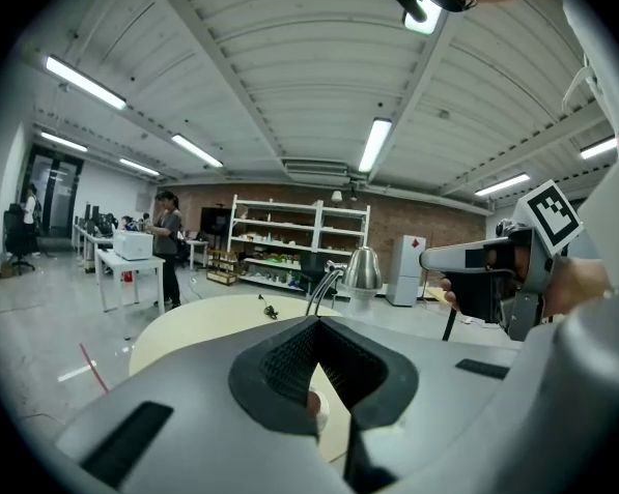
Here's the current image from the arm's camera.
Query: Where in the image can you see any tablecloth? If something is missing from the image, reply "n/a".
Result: n/a
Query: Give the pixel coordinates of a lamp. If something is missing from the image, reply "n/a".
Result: (360, 271)
